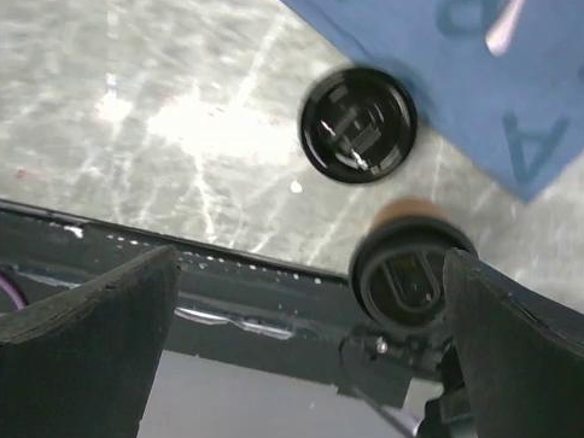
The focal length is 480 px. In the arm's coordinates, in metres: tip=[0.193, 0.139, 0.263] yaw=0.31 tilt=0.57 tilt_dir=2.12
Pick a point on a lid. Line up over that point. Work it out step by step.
Lid: at (357, 118)
Spot straight below the gripper: (368, 131)
Gap right in the image: about -0.009 m
Gap up in the image: about 0.009 m
Image right, in the arm's axes = (cos(yaw), sin(yaw)) = (cos(0.31), sin(0.31)) = (0.952, 0.305)
Image up, in the arm's axes = (-sin(yaw), cos(yaw)) = (-0.305, 0.952)
Move = gap right * image right + gap up * image up = -0.009 * (0.952, 0.305) + 0.009 * (-0.305, 0.952) = (-0.011, 0.006) m
New position = tip + move = (0.193, 0.139) + (-0.011, 0.006) = (0.182, 0.145) m
Distance to move = sqrt((-0.011)^2 + 0.006^2) = 0.013 m
Lined up before the move (within 0.02 m)? 0.013 < 0.02, so yes
